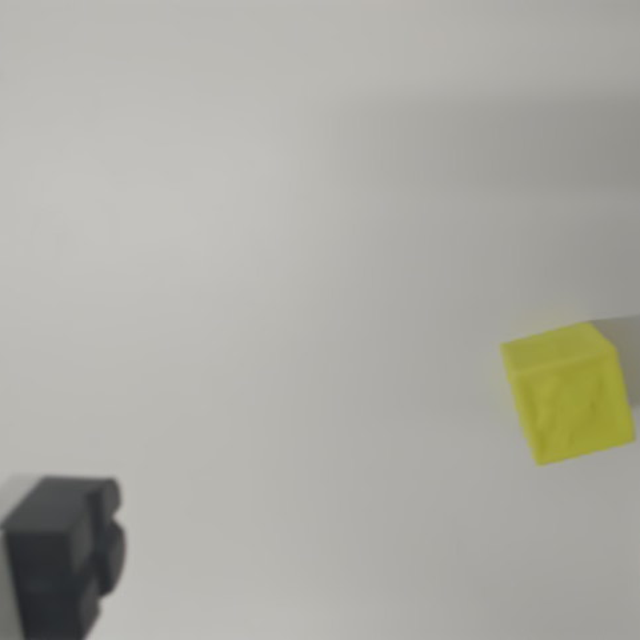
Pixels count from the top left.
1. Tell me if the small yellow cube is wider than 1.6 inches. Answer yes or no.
yes
